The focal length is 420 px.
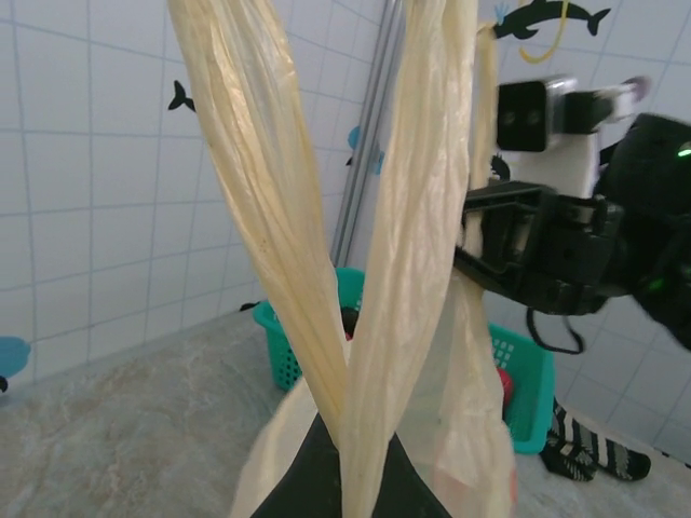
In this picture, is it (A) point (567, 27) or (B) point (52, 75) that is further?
(A) point (567, 27)

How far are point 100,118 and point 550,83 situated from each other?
444mm

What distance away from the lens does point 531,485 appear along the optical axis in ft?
1.616

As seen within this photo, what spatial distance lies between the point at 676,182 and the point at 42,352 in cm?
63.0

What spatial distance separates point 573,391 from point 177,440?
2.103 feet

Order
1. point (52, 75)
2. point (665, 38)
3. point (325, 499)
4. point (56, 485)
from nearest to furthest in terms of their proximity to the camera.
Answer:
1. point (325, 499)
2. point (56, 485)
3. point (52, 75)
4. point (665, 38)

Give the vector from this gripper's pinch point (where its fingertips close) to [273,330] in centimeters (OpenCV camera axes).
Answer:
(-8.4, 4.8, 40.0)

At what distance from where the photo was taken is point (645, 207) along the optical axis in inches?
10.38

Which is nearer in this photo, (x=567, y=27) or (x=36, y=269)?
(x=36, y=269)

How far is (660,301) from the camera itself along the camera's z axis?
0.272 meters

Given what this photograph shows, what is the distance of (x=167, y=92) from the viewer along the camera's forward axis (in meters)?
0.506

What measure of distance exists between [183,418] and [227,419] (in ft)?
0.160

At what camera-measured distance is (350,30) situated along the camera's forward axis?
722 mm

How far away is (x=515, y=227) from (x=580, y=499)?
426mm

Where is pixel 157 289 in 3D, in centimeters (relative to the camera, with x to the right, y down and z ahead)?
(-26.5, 4.1, 59.7)

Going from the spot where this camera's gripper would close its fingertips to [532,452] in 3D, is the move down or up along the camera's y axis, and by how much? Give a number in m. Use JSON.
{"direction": "down", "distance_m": 0.146}

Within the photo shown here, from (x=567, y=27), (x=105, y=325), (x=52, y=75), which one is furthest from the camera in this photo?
(x=567, y=27)

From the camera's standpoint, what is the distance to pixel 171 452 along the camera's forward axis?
429 millimetres

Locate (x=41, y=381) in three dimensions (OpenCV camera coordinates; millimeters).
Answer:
(-360, 143, 497)

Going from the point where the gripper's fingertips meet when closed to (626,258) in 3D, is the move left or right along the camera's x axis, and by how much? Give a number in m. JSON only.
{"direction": "right", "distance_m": 0.183}

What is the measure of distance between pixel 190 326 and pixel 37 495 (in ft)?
1.085

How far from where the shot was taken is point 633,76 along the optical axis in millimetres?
615

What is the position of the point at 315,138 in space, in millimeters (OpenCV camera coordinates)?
(-51, -219, 756)

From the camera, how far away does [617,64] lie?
2.044 feet

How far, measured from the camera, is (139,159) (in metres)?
0.509

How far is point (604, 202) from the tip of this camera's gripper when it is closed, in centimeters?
19.7

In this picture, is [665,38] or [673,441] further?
[673,441]
